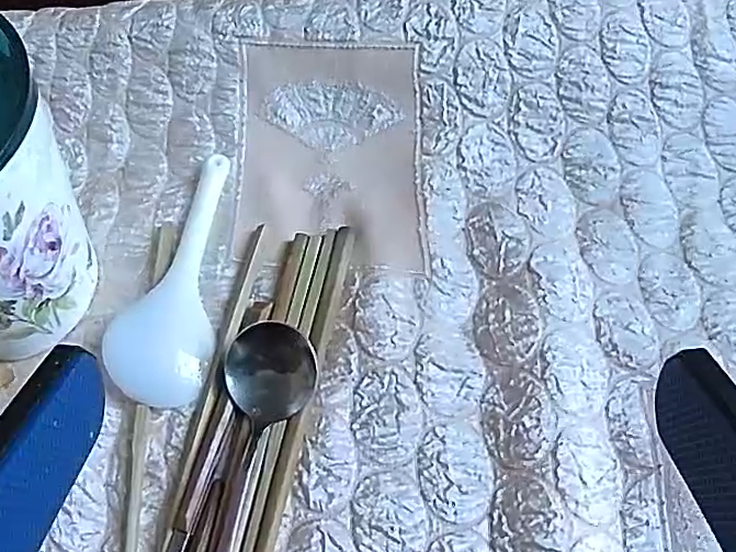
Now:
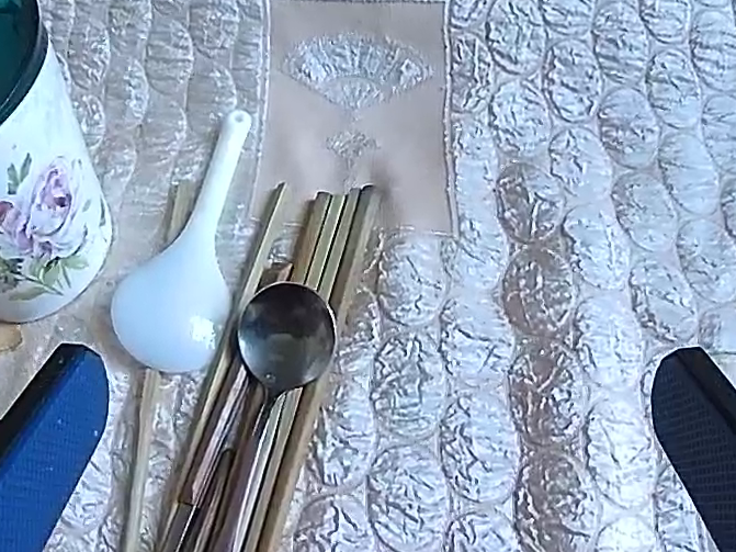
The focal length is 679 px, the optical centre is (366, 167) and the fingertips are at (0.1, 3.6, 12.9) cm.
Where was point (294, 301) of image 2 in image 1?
[277, 339]
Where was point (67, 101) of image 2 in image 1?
[56, 148]
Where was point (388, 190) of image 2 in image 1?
[363, 231]
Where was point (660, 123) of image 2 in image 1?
[622, 161]
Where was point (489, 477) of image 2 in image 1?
[465, 500]
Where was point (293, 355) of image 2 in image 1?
[278, 389]
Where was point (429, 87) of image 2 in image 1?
[400, 130]
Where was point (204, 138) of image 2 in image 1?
[185, 181]
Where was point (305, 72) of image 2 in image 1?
[281, 117]
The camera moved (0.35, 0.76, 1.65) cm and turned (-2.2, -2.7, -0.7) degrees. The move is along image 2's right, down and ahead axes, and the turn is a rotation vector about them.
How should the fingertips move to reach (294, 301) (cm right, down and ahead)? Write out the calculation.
Match in image 1: (277, 339)
Lens distortion: too large to triangulate
Depth ≈ 26.4 cm
Right of the camera = (x − centre x) × depth / focal length = (294 − 366) × 26.4 / 679 = -2.8 cm
Down from the camera = (y − centre y) × depth / focal length = (301 − 167) × 26.4 / 679 = 5.2 cm
Offset = (right, down, depth) − fingertips = (-2.8, 5.2, 26.4) − (0.1, 3.6, 12.9) = (-2.9, 1.6, 13.5) cm
Between the fingers? no
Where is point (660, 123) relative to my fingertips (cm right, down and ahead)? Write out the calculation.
Match in image 1: (622, 161)
Lens distortion: too large to triangulate
Depth ≈ 32.1 cm
Right of the camera ≈ 14.9 cm
Down from the camera ≈ -2.2 cm
Offset = (right, down, depth) − fingertips = (14.9, -2.2, 32.1) − (0.1, 3.6, 12.9) = (14.8, -5.8, 19.2) cm
Between the fingers? no
